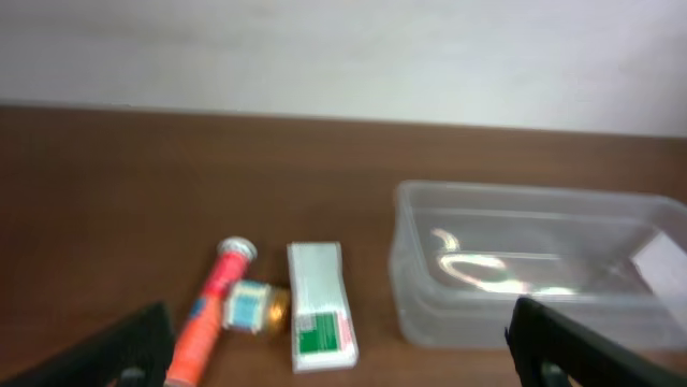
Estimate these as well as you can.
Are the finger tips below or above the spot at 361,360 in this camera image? above
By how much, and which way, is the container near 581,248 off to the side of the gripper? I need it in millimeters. 285 mm right
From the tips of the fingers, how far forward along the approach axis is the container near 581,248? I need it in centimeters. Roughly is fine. ~28 cm
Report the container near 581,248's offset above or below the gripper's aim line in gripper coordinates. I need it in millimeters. 171 mm down
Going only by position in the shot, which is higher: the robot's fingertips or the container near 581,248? the container near 581,248
